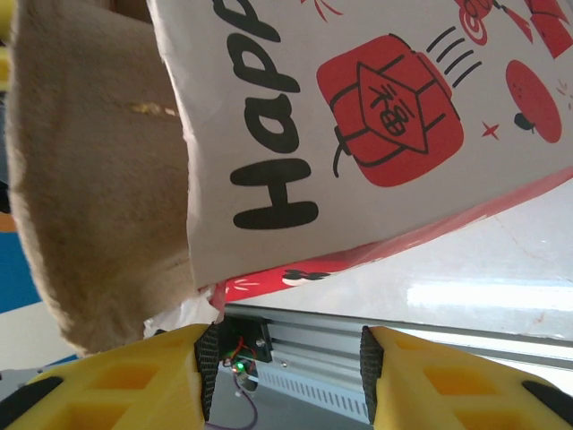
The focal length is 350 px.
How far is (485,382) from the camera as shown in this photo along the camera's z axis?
0.063 metres

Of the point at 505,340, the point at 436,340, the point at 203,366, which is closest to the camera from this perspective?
the point at 203,366

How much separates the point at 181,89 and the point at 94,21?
30 millimetres

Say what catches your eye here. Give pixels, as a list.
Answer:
- paper bag [358, 135]
- red lantern drawing [389, 121]

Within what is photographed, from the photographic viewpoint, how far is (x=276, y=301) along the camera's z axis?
20.12 inches

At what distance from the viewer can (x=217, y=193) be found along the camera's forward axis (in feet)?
0.268

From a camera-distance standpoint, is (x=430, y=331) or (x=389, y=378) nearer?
(x=389, y=378)

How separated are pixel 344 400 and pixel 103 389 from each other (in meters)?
0.450

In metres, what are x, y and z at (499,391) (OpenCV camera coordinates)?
(0.037, 0.030, 0.060)

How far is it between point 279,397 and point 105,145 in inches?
21.96

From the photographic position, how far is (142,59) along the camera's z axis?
3.69 inches

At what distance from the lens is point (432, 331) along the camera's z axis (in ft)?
1.108

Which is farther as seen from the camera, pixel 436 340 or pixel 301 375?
pixel 301 375

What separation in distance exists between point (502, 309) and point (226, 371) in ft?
1.737

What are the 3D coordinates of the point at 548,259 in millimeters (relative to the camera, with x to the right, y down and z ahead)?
(195, 33, 257)

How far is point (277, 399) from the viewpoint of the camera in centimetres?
56.0

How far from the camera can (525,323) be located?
27.7cm

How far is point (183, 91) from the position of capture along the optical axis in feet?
0.261
